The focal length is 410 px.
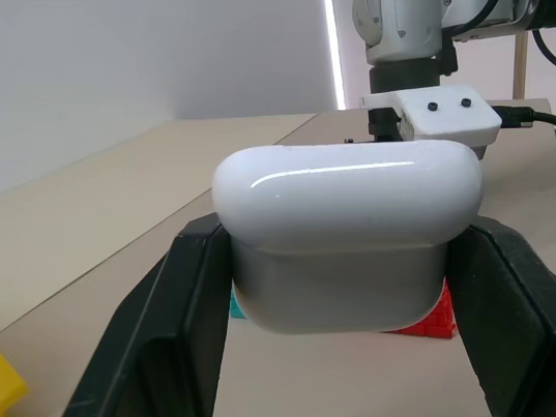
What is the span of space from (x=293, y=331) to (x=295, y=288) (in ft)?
0.043

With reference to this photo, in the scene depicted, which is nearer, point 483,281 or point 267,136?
point 483,281

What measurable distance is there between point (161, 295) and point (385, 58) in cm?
24.6

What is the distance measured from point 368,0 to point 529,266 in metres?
0.245

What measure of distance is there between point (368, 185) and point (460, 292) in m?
0.033

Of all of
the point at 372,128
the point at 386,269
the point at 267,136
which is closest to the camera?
the point at 386,269

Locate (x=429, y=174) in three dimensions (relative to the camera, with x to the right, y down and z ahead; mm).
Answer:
(28, -6, 73)

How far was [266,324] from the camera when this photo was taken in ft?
0.311

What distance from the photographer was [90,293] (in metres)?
0.339

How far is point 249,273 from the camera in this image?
8.9cm

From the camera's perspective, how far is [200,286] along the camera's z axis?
68 millimetres

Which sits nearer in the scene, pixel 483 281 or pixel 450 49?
pixel 483 281

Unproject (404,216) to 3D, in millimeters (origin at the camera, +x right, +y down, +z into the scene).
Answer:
(23, 2, 73)

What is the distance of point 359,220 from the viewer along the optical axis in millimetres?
74

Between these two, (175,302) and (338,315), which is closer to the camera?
(175,302)

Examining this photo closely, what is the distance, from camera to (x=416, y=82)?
0.864 feet

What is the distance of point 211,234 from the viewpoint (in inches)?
3.24

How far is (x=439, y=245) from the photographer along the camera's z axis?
0.084 m

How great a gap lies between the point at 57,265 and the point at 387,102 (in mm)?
332

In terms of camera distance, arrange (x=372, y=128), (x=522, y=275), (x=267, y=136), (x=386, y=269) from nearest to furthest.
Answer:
(x=522, y=275), (x=386, y=269), (x=372, y=128), (x=267, y=136)

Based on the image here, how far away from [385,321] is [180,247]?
49 mm

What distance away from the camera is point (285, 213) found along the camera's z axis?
0.075m

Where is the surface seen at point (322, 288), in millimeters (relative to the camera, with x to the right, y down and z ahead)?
(10, 17, 89)
